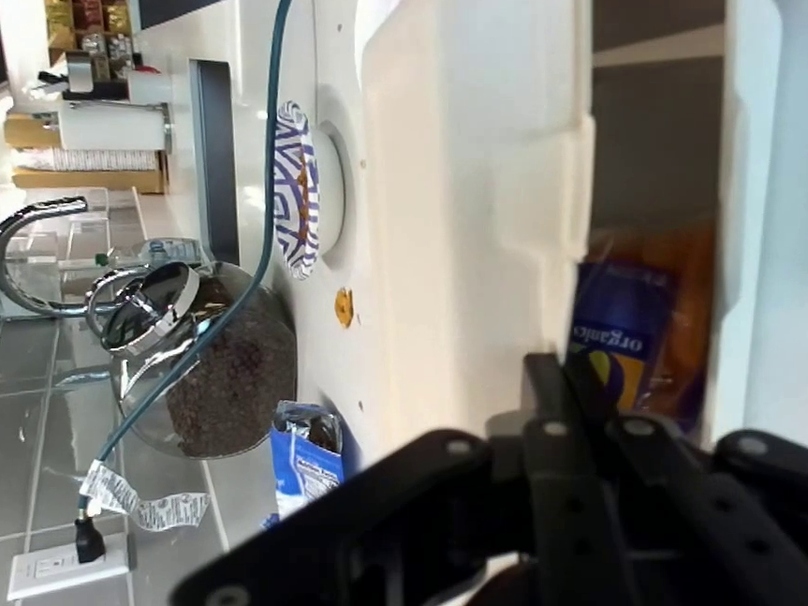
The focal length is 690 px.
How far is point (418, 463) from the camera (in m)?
0.114
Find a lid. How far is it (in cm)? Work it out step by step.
Location: (155, 308)
Endpoints: (103, 346), (196, 273)
Span in the image = √((196 − 103)² + (346 − 273)²) = 118 px
Actual span ≈ 13.5 cm
Distance = focal length × actual span / span in the image = 690 × 13.5 / 118 = 78.9 cm
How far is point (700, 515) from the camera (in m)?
0.094
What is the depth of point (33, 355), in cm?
129.0
